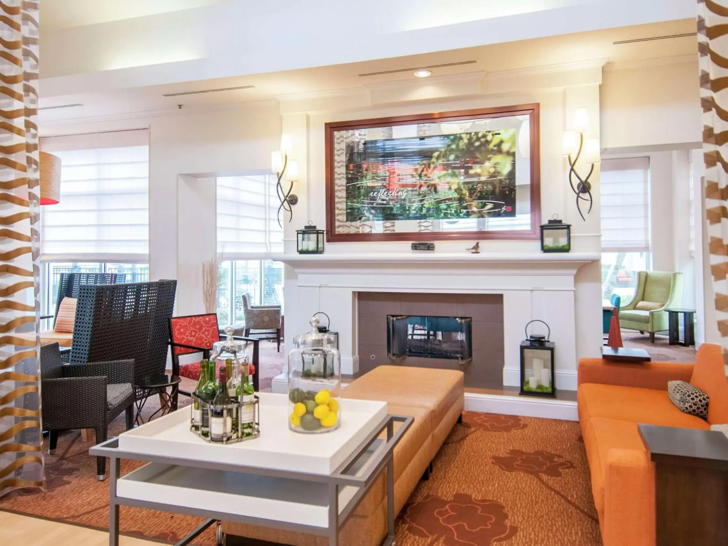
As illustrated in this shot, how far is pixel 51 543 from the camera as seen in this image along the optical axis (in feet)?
7.27

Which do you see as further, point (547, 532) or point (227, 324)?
point (227, 324)

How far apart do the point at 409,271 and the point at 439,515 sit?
7.85 ft

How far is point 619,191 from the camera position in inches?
313

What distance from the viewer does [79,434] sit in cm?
367

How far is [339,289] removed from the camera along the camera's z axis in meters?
4.78

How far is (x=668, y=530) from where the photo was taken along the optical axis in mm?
1692

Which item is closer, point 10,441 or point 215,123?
point 10,441

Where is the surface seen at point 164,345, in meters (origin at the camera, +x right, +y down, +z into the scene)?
(-1.60, 0.58, 4.13)

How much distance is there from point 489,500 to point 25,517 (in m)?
2.25

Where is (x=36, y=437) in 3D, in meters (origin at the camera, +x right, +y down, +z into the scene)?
(-1.74, 0.87, 2.74)

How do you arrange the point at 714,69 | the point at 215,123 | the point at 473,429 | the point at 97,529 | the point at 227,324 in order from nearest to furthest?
the point at 714,69 < the point at 97,529 < the point at 473,429 < the point at 215,123 < the point at 227,324

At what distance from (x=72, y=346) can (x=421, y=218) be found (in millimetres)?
2885

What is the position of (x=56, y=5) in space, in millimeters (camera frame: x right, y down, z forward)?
(-2837, -2460, 4741)

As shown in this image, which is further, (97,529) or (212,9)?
(212,9)

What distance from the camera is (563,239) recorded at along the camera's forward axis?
4116 millimetres

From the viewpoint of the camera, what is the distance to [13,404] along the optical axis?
270cm

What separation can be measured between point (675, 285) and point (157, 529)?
7130 mm

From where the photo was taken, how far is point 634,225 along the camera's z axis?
7.93m

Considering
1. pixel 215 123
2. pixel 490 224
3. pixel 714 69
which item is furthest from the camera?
pixel 215 123

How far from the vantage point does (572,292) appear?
13.5 ft

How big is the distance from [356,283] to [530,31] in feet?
8.00

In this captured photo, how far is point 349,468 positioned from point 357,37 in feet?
11.4
